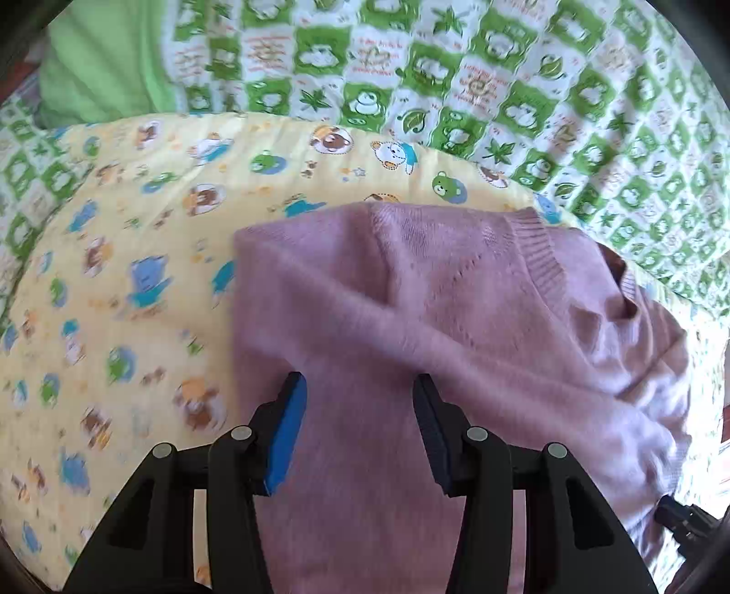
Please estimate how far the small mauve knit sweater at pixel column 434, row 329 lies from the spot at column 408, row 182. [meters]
0.128m.

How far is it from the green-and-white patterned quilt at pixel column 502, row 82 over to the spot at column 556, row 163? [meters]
0.094m.

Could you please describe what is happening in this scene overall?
A partly folded mauve knit garment lies on a pale yellow fabric printed with cartoon animals, with green-and-white patterned fabric behind it. Two black grippers reach in from the bottom of the view, and another dark device is partly visible at the lower right.

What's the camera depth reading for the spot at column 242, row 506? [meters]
0.049m.

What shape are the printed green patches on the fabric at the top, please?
Roughly square

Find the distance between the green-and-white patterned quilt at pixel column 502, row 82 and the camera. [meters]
0.148m.

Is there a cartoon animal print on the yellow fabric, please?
Yes, there is.

